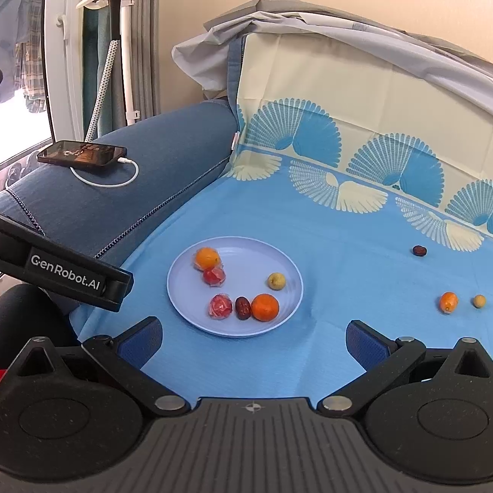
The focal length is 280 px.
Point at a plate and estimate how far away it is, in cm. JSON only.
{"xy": [249, 261], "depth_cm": 47.0}
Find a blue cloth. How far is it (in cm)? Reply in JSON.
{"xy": [358, 267], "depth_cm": 48.7}
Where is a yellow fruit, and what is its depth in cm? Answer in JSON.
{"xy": [276, 281], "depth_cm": 42.1}
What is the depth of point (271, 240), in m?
0.529
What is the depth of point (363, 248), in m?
0.531
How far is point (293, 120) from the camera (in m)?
0.691
